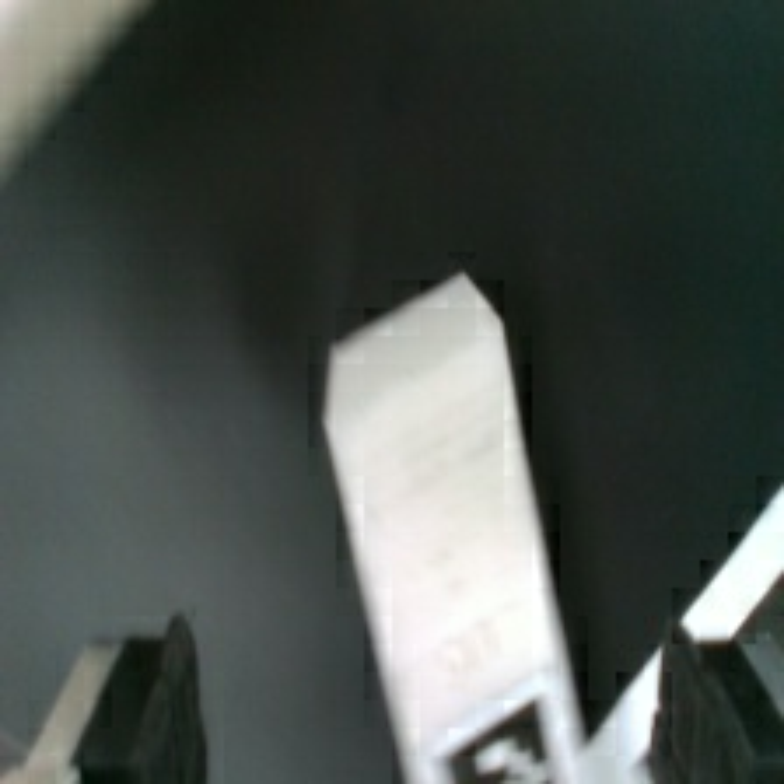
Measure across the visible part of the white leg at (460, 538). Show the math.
Real size ≈ 3.3 cm
Endpoints: (354, 560), (540, 523)
Size in the image = √((540 - 354)² + (560 - 523)²) = 190 px
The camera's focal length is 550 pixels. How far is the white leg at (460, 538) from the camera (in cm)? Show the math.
Distance from the camera = focal length × real size / size in the image = 550 × 3.3 / 190 = 9.6 cm
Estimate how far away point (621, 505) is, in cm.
13.1
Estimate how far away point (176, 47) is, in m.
0.11
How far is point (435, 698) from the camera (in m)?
0.10
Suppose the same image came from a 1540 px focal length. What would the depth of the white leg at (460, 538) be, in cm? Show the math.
Distance from the camera = focal length × real size / size in the image = 1540 × 3.3 / 190 = 26.7 cm
